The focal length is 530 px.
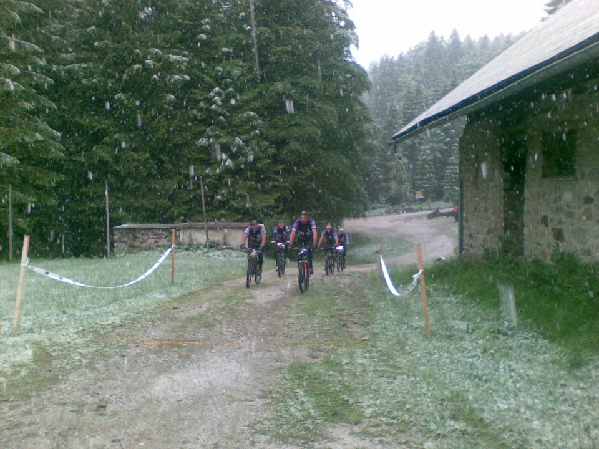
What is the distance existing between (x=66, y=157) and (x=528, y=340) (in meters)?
23.8

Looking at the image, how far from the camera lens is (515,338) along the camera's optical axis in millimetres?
6641

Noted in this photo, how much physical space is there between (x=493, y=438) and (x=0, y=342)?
6.11m

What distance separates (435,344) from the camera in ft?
23.1

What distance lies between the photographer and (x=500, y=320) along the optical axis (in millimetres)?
7340

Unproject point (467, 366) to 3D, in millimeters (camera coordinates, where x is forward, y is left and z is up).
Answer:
(6102, -1914, -1629)

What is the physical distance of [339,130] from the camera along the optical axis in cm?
2592

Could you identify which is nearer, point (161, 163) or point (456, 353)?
point (456, 353)

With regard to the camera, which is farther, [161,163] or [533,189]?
[161,163]

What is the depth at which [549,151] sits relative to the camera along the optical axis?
30.5ft

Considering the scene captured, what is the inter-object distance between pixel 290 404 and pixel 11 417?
2.61m

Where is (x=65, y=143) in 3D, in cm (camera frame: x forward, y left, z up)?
(2630, 1151, 398)

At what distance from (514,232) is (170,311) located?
7070 mm

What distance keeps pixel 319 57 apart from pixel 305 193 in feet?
22.7

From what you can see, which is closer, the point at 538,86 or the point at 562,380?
the point at 562,380

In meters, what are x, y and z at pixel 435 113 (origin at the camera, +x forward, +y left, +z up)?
(10.17, -2.59, 2.12)

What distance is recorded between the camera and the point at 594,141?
7.88 meters

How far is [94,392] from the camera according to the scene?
5.59 metres

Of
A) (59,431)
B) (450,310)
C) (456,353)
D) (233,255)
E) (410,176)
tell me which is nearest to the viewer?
(59,431)

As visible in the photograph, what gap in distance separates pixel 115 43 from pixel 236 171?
9.26 metres

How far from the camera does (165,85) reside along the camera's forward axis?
26.2 m

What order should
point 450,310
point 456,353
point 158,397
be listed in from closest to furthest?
point 158,397
point 456,353
point 450,310

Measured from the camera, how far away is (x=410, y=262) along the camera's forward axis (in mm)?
23906
